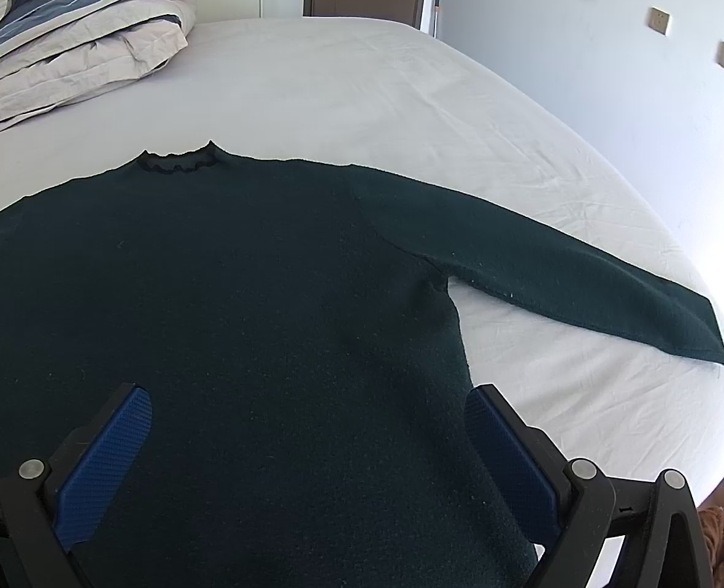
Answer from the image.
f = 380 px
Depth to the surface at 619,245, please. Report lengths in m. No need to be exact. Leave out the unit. 0.47
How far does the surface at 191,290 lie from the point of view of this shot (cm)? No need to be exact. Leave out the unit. 32
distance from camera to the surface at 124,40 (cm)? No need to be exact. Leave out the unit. 59
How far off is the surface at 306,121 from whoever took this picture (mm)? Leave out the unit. 598
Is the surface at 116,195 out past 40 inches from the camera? no
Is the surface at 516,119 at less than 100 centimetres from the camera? yes
